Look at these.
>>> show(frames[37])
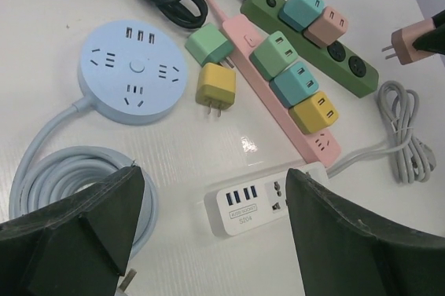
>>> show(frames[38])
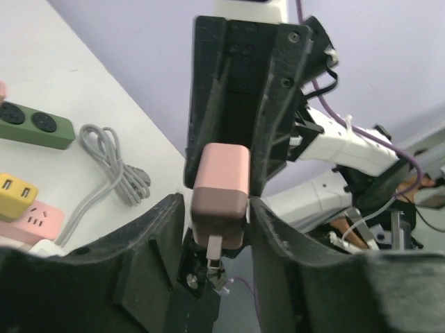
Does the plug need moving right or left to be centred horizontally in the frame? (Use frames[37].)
Left.
